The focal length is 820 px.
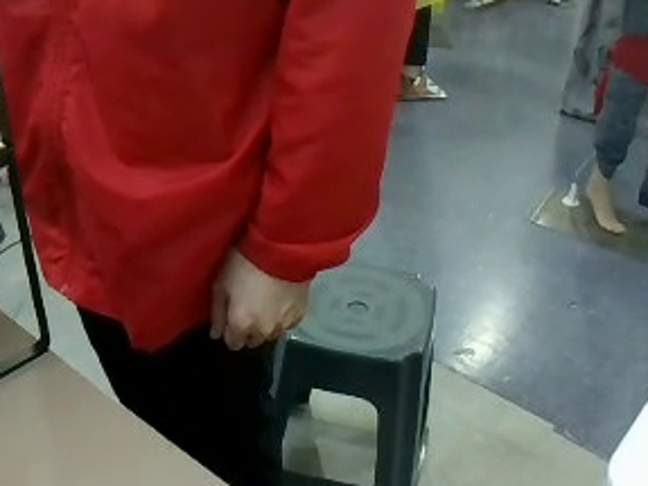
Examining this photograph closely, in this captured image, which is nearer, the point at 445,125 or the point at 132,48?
the point at 132,48

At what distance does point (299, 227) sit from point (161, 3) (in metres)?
0.182

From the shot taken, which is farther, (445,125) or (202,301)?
(445,125)

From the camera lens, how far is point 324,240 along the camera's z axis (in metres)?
0.585

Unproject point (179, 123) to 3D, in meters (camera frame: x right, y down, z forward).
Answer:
(-0.101, -0.086, 0.568)

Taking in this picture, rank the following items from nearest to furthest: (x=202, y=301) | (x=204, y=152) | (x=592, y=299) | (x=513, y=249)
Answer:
(x=204, y=152)
(x=202, y=301)
(x=592, y=299)
(x=513, y=249)

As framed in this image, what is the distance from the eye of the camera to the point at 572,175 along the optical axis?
270.9cm

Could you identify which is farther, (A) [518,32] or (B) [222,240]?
(A) [518,32]

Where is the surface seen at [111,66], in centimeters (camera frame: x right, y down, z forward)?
(-14.7, -12.6, 55.2)

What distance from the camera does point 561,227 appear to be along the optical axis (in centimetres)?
240.3

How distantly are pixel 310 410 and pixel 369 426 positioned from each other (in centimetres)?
12.3

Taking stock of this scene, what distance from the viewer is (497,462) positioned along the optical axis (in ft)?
5.271

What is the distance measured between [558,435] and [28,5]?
143.7cm

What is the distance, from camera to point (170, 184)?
1.926ft

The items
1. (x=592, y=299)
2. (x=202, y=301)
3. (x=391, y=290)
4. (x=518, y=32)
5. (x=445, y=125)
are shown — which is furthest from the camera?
(x=518, y=32)

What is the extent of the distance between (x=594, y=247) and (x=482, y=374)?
2.352ft

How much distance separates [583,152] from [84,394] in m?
2.627

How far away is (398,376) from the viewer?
48.79 inches

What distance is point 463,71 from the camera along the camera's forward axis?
350.5 centimetres

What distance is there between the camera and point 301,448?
152.9 cm

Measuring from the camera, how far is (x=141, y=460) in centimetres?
47.6

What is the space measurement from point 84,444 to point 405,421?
2.885 feet

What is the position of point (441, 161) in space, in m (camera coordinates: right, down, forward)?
(0.400, -0.274, 2.727)
